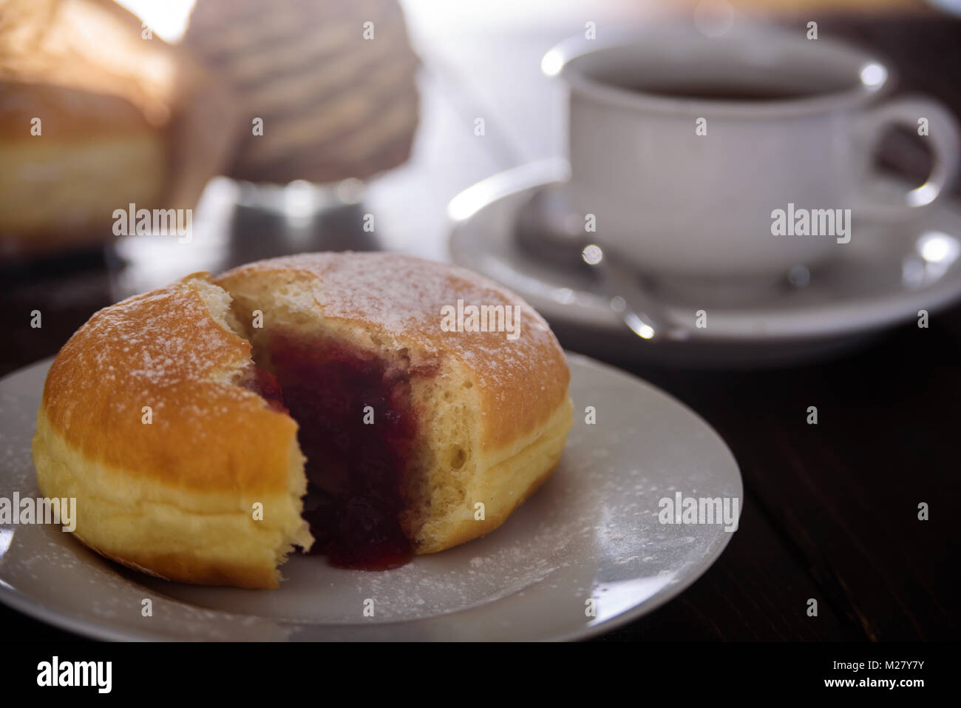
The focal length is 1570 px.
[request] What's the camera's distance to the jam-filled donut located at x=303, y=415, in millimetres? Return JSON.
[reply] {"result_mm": 321}
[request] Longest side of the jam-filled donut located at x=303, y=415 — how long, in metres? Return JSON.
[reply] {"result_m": 0.103}
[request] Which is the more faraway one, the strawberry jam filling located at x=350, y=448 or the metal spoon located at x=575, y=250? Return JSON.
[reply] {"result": "metal spoon"}
